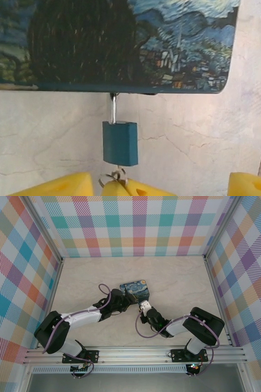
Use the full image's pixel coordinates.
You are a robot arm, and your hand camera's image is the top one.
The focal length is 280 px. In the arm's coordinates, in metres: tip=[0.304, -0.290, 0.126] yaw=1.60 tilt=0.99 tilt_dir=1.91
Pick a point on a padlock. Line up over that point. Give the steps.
Padlock: pixel (121, 141)
Going straight down, the gripper lands at: (1, 126)
Gap right in the image ≈ 0.038 m
Gap up in the image ≈ -0.009 m
Image right, in the arm's axes = (cos(yaw), sin(yaw)) = (cos(1.60), sin(1.60)) = (-0.029, 1.000)
Image up, in the arm's axes = (-sin(yaw), cos(yaw)) = (-1.000, -0.029)
Move = gap right * image right + gap up * image up = 0.038 * (-0.029, 1.000) + (-0.009) * (-1.000, -0.029) = (0.008, 0.038) m
Goal = tip + move = (0.304, -0.290) + (0.008, 0.038) = (0.312, -0.252) m
Length of the move = sqrt(0.008^2 + 0.038^2) = 0.039 m
Lined up to begin with (within 0.02 m)? 0.039 >= 0.02, so no
